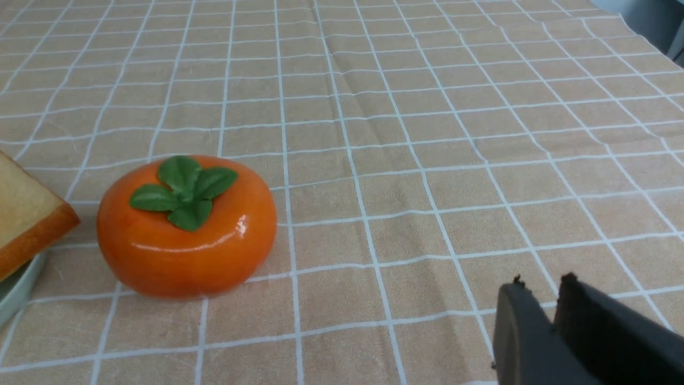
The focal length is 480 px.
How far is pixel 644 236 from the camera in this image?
0.986 feet

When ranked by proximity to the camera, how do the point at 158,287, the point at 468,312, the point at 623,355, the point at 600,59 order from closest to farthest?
the point at 623,355
the point at 158,287
the point at 468,312
the point at 600,59

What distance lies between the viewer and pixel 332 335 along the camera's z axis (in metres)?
0.249

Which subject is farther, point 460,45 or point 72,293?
point 460,45

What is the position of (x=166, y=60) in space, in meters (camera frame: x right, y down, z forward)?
(-0.182, -0.139, 0.478)

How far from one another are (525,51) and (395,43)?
0.131 meters

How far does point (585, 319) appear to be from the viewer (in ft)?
0.308

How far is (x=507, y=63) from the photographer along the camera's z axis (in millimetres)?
472

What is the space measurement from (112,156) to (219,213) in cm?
17.1

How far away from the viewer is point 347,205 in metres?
0.321

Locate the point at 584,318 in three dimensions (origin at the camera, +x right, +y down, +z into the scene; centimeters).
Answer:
(4.5, 2.3, 9.4)

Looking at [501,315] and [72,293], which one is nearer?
[501,315]

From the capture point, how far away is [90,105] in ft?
1.355

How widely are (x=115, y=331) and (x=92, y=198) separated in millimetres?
115

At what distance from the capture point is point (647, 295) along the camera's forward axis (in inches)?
10.50

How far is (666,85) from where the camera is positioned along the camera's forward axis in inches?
17.24

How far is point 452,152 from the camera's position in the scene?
1.200 feet

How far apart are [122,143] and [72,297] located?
5.69 inches

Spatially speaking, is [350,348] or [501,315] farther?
[350,348]

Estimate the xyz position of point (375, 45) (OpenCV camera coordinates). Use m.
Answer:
(0.025, -0.162, 0.504)

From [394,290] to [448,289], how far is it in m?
0.030

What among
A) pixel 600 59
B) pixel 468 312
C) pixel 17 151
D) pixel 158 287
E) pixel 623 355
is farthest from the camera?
pixel 600 59

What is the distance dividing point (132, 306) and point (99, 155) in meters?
0.152
